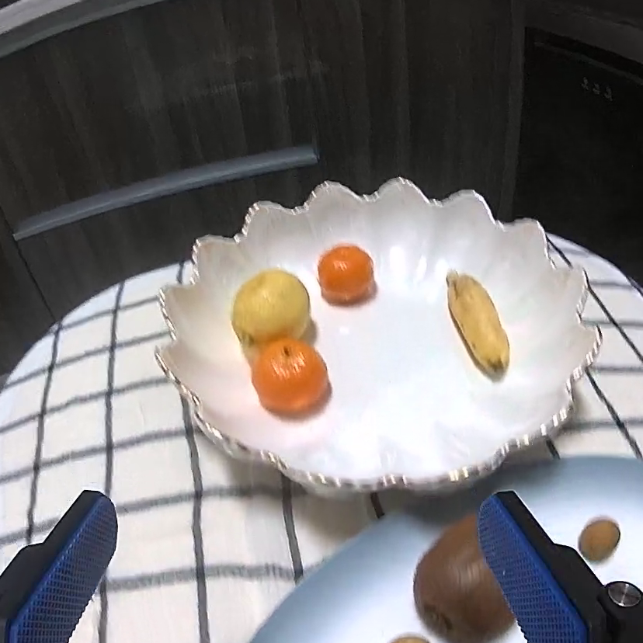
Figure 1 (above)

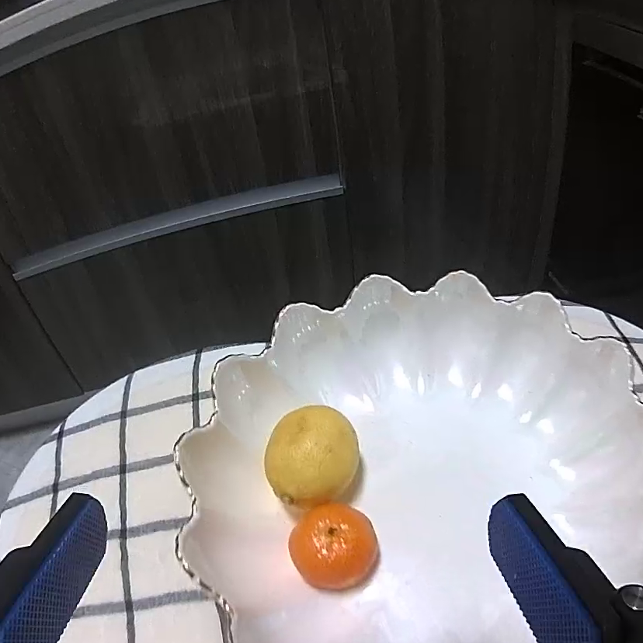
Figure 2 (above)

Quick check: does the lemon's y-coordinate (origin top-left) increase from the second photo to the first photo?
no

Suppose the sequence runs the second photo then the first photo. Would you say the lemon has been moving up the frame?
yes

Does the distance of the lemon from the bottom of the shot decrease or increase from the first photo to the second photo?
decrease

